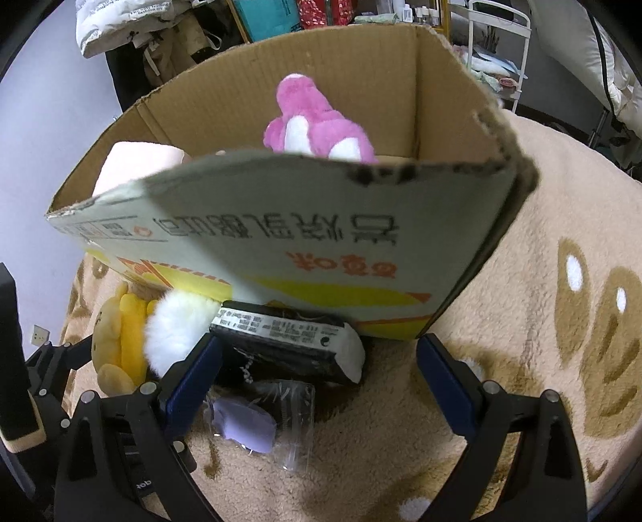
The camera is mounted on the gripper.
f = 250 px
Give me the range from the camera to pixel (293, 147). Answer in a sentence.

Pixel (293, 147) appears at a camera distance of 5.1 inches.

Figure out the depth difference between pixel (522, 322) and the closer pixel (332, 280)
Answer in a sentence.

How much farther pixel (522, 322) is than pixel (332, 280) from the camera: 2.0 inches.

Which is further off, pixel (348, 278) or pixel (419, 343)? Answer in a sentence.

From the camera's viewpoint, the farther of pixel (348, 278) and pixel (419, 343) is pixel (419, 343).

distance camera pixel (251, 461)
Answer in a sentence.

In this image, the depth of pixel (251, 461) is roughly 4.4 inches.

Guess how far pixel (348, 134) is from the lens. Answer in a sentence.

The depth of pixel (348, 134) is 3.9 inches.

Report the point-to-point distance between pixel (293, 147) and pixel (251, 461). Answer in a sentence.

Pixel (293, 147) and pixel (251, 461) sit about 7.5 inches from each other.

